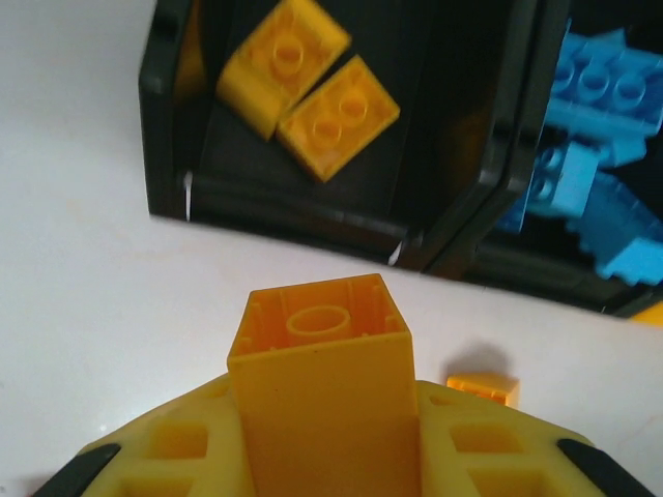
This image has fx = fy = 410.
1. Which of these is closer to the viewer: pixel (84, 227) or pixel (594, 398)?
pixel (84, 227)
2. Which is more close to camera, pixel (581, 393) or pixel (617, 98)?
pixel (617, 98)
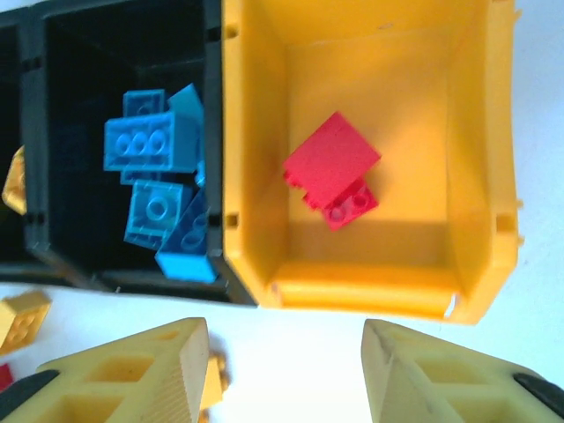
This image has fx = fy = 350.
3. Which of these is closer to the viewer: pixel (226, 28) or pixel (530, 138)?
pixel (226, 28)
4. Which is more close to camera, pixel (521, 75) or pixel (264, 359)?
pixel (521, 75)
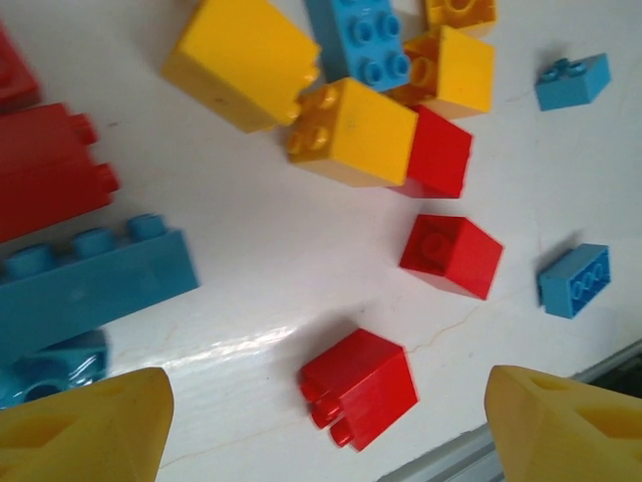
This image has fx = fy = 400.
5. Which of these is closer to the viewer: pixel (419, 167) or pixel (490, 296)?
pixel (419, 167)
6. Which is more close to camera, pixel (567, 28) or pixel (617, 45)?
pixel (567, 28)
